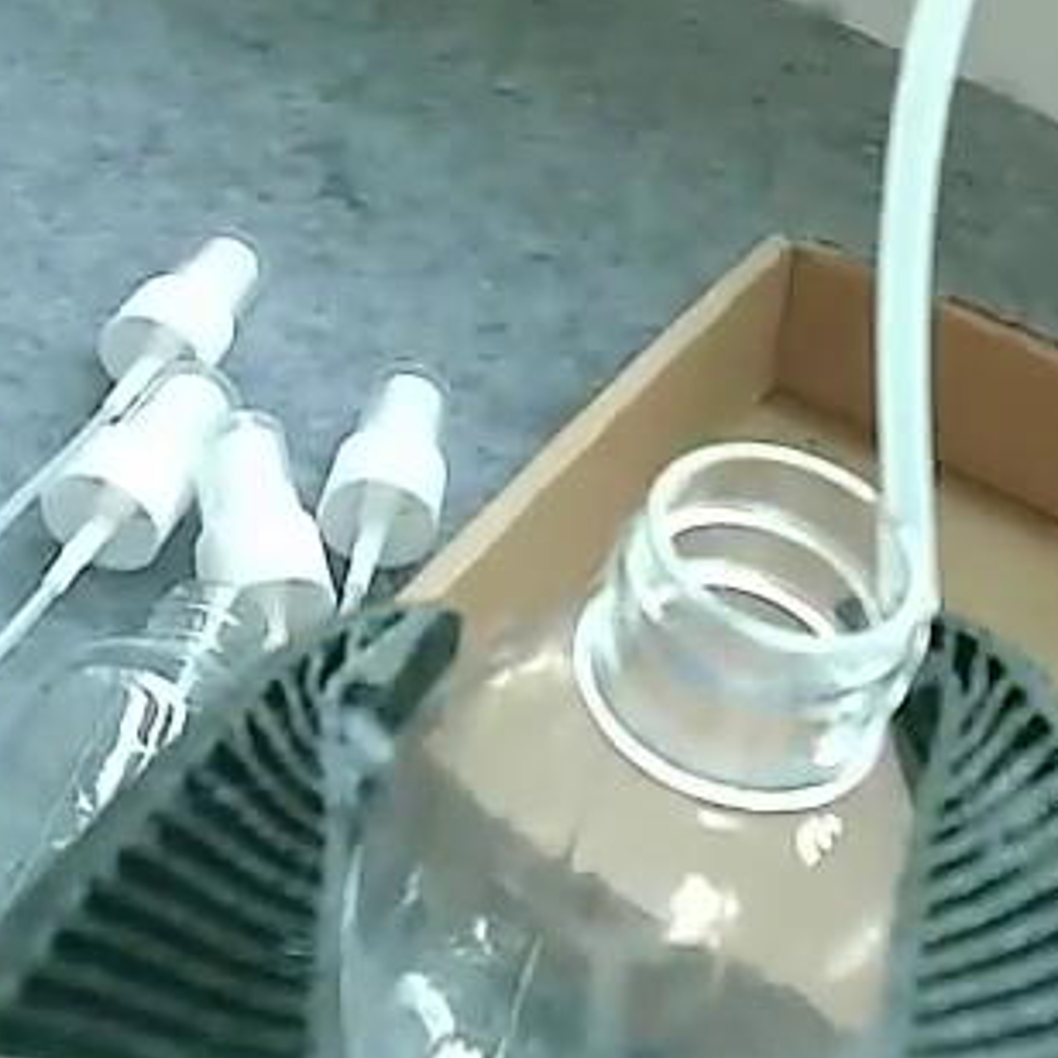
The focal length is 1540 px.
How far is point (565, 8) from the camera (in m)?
0.49
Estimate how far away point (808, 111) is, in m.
0.47
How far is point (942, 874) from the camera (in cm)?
9.5
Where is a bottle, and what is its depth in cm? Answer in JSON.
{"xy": [626, 863], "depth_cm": 10.2}
